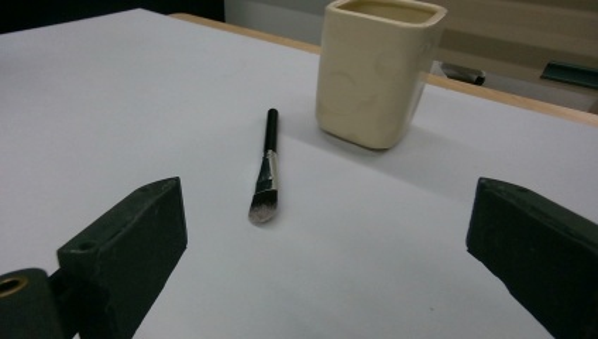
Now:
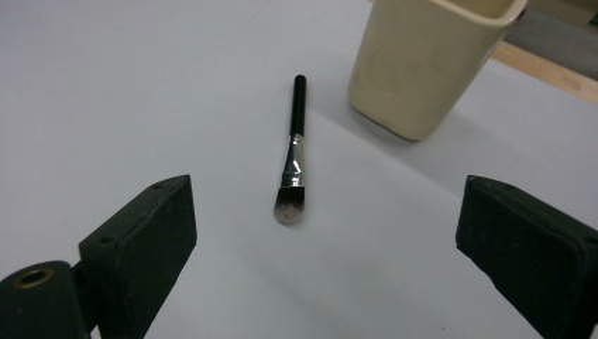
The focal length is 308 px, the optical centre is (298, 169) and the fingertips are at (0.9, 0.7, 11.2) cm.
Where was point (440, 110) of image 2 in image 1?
[396, 113]
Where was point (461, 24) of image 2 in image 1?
[392, 30]
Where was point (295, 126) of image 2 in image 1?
[268, 145]
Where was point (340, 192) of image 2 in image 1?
[314, 196]
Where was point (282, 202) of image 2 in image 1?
[256, 205]
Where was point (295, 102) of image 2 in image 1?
[268, 128]
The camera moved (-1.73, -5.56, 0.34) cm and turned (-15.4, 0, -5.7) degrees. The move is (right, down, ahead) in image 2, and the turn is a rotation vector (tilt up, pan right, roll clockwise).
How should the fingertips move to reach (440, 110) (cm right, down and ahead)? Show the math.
In image 1: (396, 113)
Lens distortion: small
With the camera's turn undone = (396, 113) rotated by (15.4, 0, 5.7) degrees = (414, 32)
Disparity in y = 32 - 110 = -78 px
Pixels from centre = 32 - 169 = -137 px
Depth = (focal length * move down - pixels from centre * move ahead) / disparity = (308 * (-5.56) - (-137) * 0.34) / (-78) = (-1712.48 - (-46.58)) / (-78) = -1665.9 / (-78) = 21.4 cm
Right of the camera = (x - centre x) * depth / focal length = (440 - 298) * 21.4 / 308 = 9.9 cm
Down from the camera = (y - centre y) * depth / focal length = (110 - 169) * 21.4 / 308 = -4.1 cm
From the fingertips = (right, down, depth) - fingertips = (9.9, -4.1, 21.4) - (0.9, 0.7, 11.2) = (9.0, -4.8, 10.2) cm
Between the fingers? no
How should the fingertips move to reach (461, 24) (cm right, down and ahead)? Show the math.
In image 1: (392, 30)
Lens distortion: small
With the camera's turn undone = (392, 30) rotated by (15.4, 0, 5.7) degrees = (429, -73)
Disparity in y = -73 - 24 = -97 px
Pixels from centre = -73 - 169 = -242 px
Depth = (focal length * move down - pixels from centre * move ahead) / disparity = (308 * (-5.56) - (-242) * 0.34) / (-97) = (-1712.48 - (-82.28)) / (-97) = -1630.2 / (-97) = 16.8 cm
Right of the camera = (x - centre x) * depth / focal length = (461 - 298) * 16.8 / 308 = 8.9 cm
Down from the camera = (y - centre y) * depth / focal length = (24 - 169) * 16.8 / 308 = -7.9 cm
From the fingertips = (right, down, depth) - fingertips = (8.9, -7.9, 16.8) - (0.9, 0.7, 11.2) = (8.0, -8.6, 5.6) cm
Between the fingers? no
